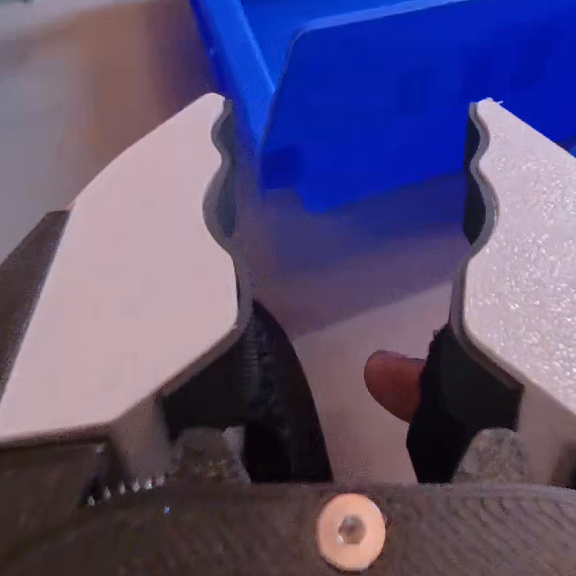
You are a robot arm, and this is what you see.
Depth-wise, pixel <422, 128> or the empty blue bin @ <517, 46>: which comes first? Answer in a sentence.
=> In this photo, of pixel <422, 128> and the empty blue bin @ <517, 46>, the one closer to the camera is the empty blue bin @ <517, 46>.
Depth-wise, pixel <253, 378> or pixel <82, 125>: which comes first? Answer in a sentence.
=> In this photo, of pixel <253, 378> and pixel <82, 125>, the one closer to the camera is pixel <253, 378>.
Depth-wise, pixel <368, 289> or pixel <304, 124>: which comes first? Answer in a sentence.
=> In this photo, of pixel <368, 289> and pixel <304, 124>, the one closer to the camera is pixel <304, 124>.
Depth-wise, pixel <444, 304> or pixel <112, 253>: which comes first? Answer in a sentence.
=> In this photo, of pixel <444, 304> and pixel <112, 253>, the one closer to the camera is pixel <112, 253>.
